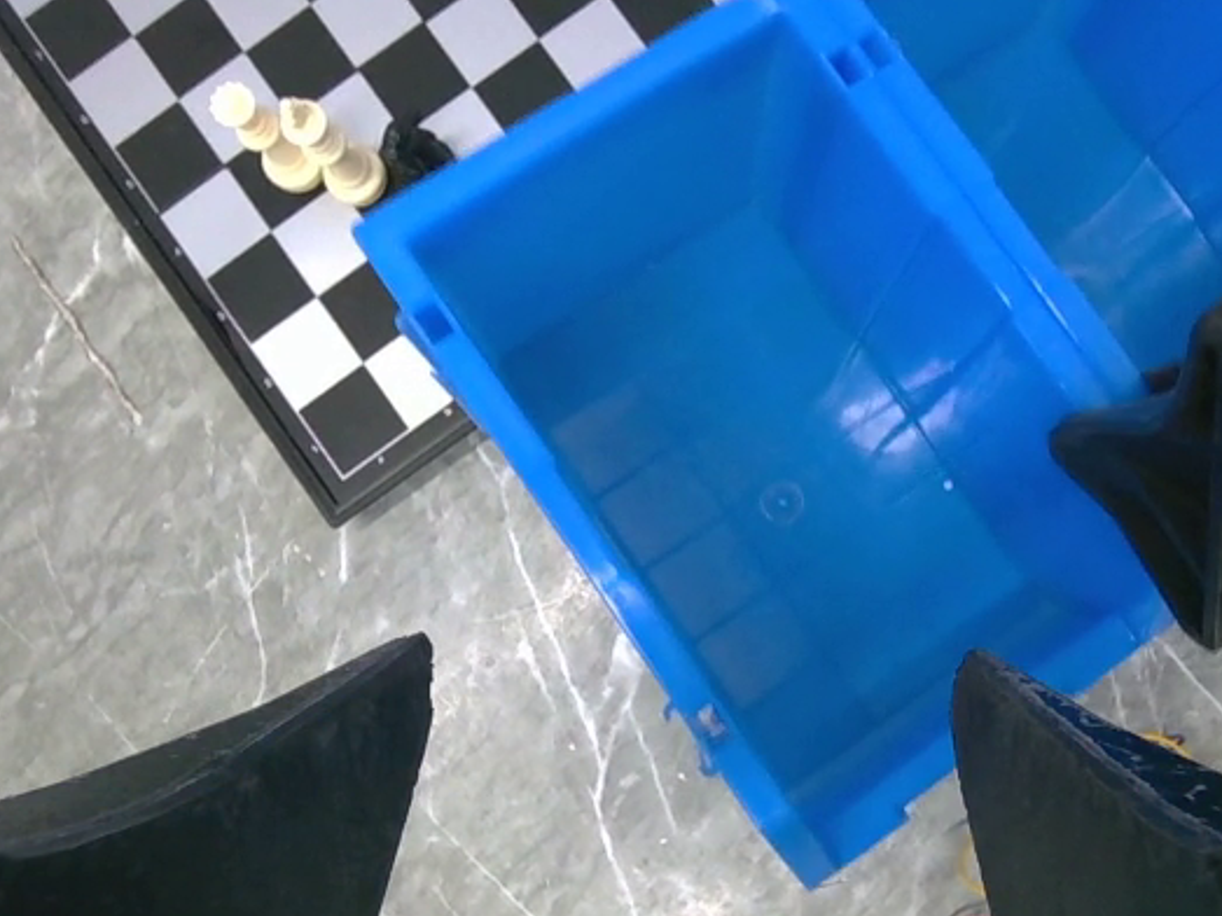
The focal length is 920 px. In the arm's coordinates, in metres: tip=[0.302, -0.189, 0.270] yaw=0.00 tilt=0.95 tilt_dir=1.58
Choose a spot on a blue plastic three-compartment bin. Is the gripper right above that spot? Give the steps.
Blue plastic three-compartment bin: at (772, 300)
Spot straight below the gripper: (719, 634)
Error right in the picture ≈ 0.019 m
Error up in the picture ≈ 0.135 m
Picture right, in the arm's axes = (cos(yaw), sin(yaw)) = (cos(0.00), sin(0.00)) = (1.000, 0.000)
Picture up, in the arm's axes = (-sin(yaw), cos(yaw)) = (0.000, 1.000)
Move = error right × picture right + error up × picture up = 0.019 × (1.000, 0.000) + 0.135 × (0.000, 1.000) = (0.019, 0.135) m
New position = tip + move = (0.302, -0.189) + (0.019, 0.135) = (0.321, -0.054) m
Distance to move = √(0.019² + 0.135²) = 0.136 m
Lined up (within 0.02 m)? 0.136 ≥ 0.02, so no
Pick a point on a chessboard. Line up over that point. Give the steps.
Chessboard: at (125, 64)
Spot straight below the gripper: (719, 634)
Error right in the picture ≈ -0.264 m
Error up in the picture ≈ 0.245 m
Picture right, in the arm's axes = (cos(yaw), sin(yaw)) = (cos(0.00), sin(0.00)) = (1.000, 0.000)
Picture up, in the arm's axes = (-sin(yaw), cos(yaw)) = (0.000, 1.000)
Move = error right × picture right + error up × picture up = -0.264 × (1.000, 0.000) + 0.245 × (0.000, 1.000) = (-0.264, 0.245) m
New position = tip + move = (0.302, -0.189) + (-0.264, 0.245) = (0.038, 0.056) m
Distance to move = √((-0.264)² + 0.245²) = 0.360 m
Lined up to begin with (within 0.02 m)? 0.360 ≥ 0.02, so no
